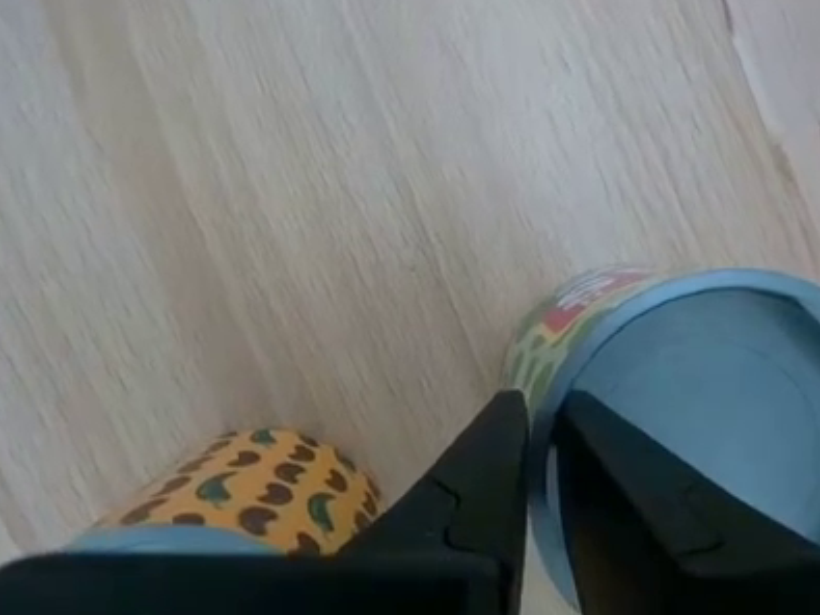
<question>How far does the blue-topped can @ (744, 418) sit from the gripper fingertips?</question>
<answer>It's 3.5 centimetres.</answer>
